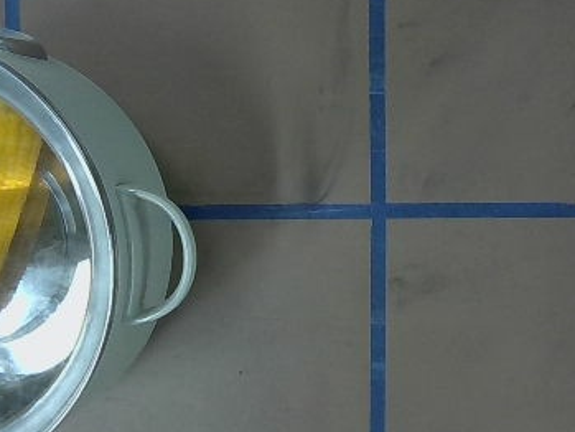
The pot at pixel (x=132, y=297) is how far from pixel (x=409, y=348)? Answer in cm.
19.8 cm
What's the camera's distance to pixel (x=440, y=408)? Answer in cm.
50.7 cm
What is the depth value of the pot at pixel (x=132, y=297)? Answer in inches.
15.8 in
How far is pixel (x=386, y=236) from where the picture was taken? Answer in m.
0.500 m
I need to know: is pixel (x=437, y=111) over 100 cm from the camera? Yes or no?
No
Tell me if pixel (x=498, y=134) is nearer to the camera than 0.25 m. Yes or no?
No
